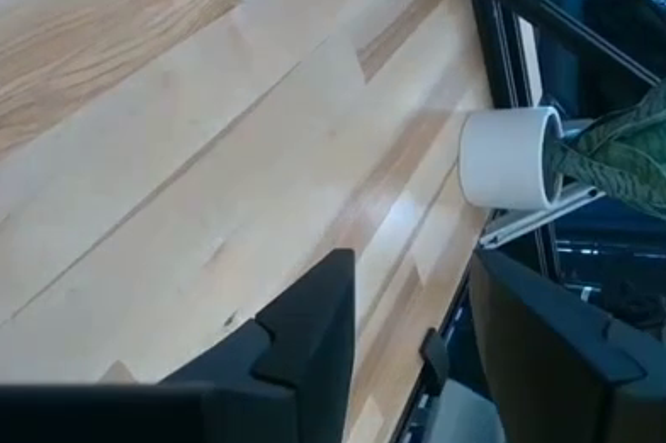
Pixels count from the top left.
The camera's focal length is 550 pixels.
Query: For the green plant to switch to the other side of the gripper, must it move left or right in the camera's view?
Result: Left
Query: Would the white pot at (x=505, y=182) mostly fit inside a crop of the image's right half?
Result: Yes
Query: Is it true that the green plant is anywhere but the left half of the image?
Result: Yes
